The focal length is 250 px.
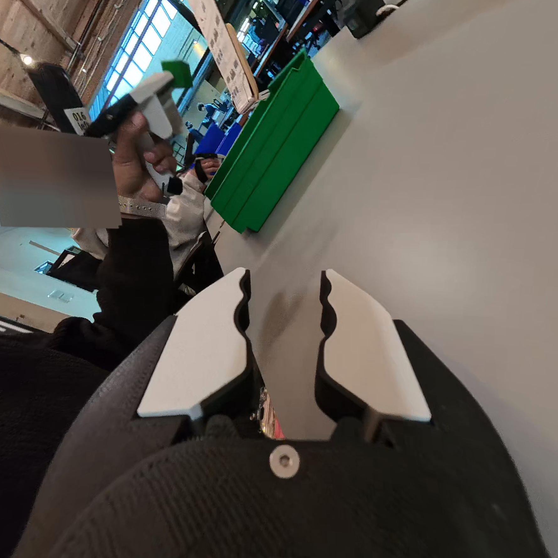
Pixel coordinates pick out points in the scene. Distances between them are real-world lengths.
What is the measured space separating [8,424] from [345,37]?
3.180 ft

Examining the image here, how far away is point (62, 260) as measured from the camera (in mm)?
1491

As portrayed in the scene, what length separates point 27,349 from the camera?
1.009 ft

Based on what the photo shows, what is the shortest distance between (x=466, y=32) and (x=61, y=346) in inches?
24.18

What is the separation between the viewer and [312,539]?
0.040 m

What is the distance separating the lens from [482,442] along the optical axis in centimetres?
5.6

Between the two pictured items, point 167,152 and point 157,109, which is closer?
point 157,109

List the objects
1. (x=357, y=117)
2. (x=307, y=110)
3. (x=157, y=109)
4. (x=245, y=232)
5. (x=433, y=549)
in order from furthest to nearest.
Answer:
(x=245, y=232), (x=307, y=110), (x=357, y=117), (x=157, y=109), (x=433, y=549)

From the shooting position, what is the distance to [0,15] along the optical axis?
10.791ft

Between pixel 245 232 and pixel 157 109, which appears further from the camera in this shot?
pixel 245 232

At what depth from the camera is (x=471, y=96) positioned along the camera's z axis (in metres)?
0.215

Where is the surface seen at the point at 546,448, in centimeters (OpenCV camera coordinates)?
(10.4, 6.6, 9.4)

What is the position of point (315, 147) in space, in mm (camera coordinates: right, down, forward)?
(67, -240, 465)

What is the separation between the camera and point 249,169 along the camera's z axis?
434 millimetres

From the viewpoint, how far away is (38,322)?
3.211 metres

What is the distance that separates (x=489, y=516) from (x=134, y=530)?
0.062m

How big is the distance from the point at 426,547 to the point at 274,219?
44.3cm

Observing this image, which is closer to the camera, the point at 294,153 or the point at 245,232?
the point at 294,153

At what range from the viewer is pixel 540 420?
99mm

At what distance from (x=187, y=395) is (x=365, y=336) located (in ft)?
0.189

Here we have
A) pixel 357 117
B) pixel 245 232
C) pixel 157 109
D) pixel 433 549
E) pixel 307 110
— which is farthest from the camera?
pixel 245 232

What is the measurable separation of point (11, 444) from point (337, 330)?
30.7 centimetres

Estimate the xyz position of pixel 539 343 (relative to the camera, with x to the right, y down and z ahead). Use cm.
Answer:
(11.7, 2.9, 11.0)
